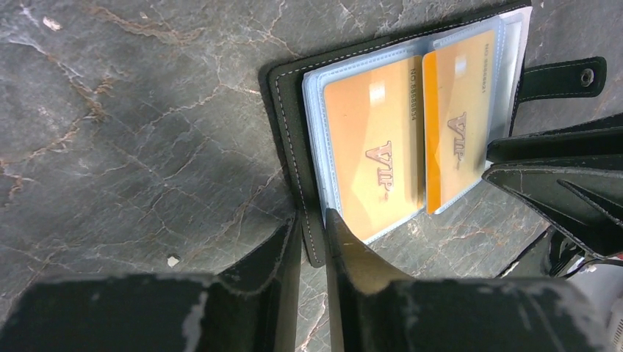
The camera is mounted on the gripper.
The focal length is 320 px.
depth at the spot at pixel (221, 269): 5.6 in
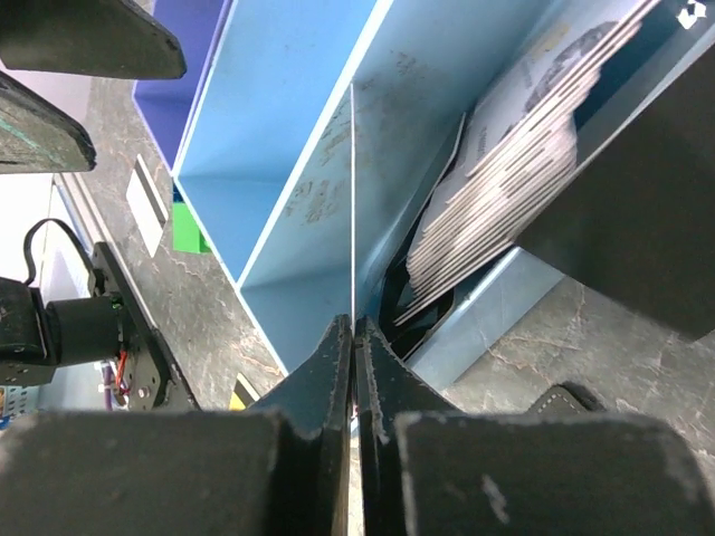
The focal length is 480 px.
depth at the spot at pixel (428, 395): 3.4 in
